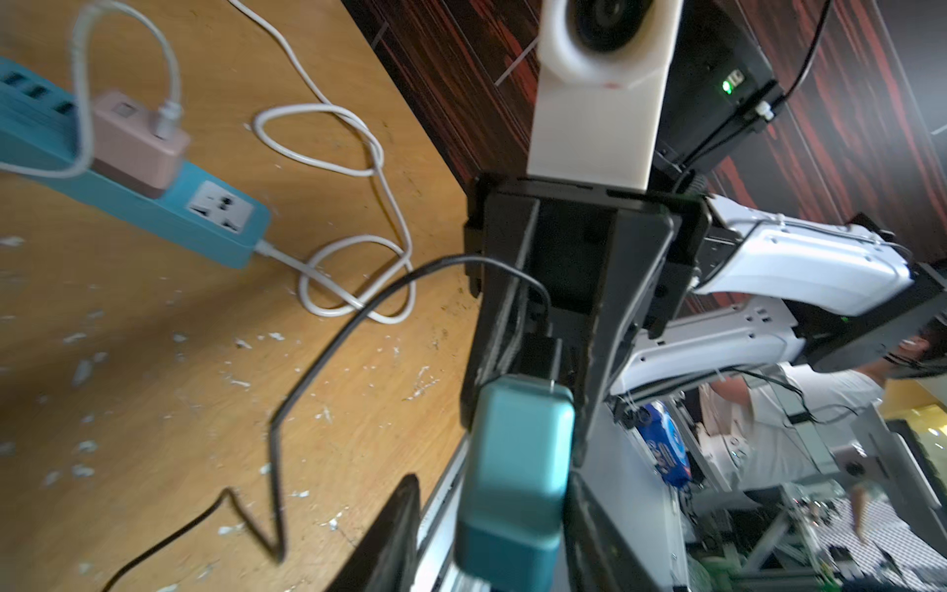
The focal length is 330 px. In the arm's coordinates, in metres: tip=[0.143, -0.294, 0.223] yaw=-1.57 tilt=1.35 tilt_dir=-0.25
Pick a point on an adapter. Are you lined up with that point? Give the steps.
Adapter: at (517, 477)
Where the gripper would land if it went straight down: (485, 487)
Offset right in the picture ≈ -0.008 m, after correcting for the viewing angle (in raw pixels, the point is right of the landing spot)
Offset up in the picture ≈ -0.003 m
Picture right, in the arm's axes = (cos(yaw), sin(yaw)) = (cos(-1.57), sin(-1.57)) = (0.001, -1.000)
Picture up, in the arm's axes = (-sin(yaw), cos(yaw)) = (1.000, 0.001)
Move = offset right · picture right + offset up · picture up = -0.008 · (0.001, -1.000) + (-0.003) · (1.000, 0.001) = (-0.003, 0.008) m
New position = tip + move = (0.143, -0.294) + (-0.003, 0.008) = (0.140, -0.286) m
Length of the move = √((-0.003)² + 0.008²) = 0.009 m
Lined up (within 0.02 m)? 0.009 < 0.02, so yes
